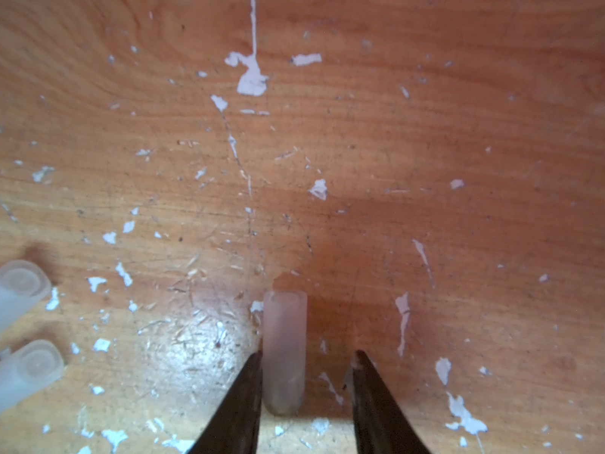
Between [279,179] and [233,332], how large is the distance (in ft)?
0.188

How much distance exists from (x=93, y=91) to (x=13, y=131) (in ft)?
0.109

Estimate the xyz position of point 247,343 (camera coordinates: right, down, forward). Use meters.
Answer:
(-0.021, 0.042, 0.099)

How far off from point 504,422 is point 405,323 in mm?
55

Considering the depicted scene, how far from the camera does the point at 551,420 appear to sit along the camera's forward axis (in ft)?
0.325

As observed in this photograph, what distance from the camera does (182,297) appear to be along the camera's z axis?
0.099 metres

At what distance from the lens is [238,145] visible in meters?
0.093

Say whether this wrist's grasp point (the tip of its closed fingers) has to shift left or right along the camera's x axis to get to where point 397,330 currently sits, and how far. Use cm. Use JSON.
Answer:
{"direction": "right", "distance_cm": 3.5}

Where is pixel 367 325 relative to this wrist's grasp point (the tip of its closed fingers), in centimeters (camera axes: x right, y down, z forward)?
(2.4, -1.3, 0.2)

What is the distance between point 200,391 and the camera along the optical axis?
10.2cm

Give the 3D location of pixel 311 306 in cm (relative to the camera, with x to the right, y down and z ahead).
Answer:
(0.3, 2.8, 9.7)

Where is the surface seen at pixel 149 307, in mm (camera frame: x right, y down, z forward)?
(-58, 28, 99)

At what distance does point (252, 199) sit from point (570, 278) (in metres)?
0.123

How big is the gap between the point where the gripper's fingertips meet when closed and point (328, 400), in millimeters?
19

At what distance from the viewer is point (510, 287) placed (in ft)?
0.310

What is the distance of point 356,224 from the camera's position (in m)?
0.094

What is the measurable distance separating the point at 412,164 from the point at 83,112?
0.398 ft

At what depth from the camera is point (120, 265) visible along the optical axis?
0.322 ft

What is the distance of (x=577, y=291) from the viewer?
94 millimetres

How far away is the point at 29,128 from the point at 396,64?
135mm

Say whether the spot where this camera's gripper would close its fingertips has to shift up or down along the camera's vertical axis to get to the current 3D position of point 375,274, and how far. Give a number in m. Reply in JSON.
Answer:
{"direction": "up", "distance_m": 0.031}

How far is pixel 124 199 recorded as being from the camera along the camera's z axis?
0.096 metres
